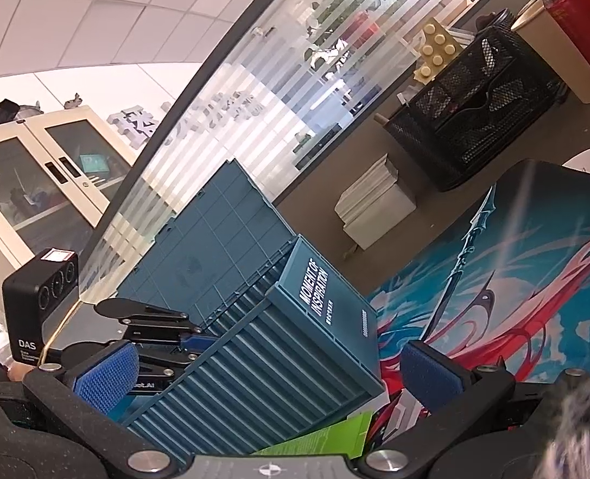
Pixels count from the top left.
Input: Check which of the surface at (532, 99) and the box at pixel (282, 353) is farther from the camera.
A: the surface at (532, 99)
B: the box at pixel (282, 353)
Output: A: the surface at (532, 99)
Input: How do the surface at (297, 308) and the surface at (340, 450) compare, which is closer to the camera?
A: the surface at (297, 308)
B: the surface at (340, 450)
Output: B: the surface at (340, 450)
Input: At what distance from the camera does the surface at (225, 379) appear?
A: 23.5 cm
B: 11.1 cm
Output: A: 23.5 cm
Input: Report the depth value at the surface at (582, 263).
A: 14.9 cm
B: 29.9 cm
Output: A: 14.9 cm
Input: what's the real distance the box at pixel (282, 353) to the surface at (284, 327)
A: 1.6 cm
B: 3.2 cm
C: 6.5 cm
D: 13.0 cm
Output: A: 1.6 cm
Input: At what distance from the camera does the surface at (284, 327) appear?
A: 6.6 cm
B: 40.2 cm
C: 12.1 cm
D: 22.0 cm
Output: D: 22.0 cm
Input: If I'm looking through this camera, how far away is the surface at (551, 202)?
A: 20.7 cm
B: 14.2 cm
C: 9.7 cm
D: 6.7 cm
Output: A: 20.7 cm
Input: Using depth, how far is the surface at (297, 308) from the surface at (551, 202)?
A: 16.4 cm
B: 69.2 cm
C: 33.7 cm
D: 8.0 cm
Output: A: 16.4 cm
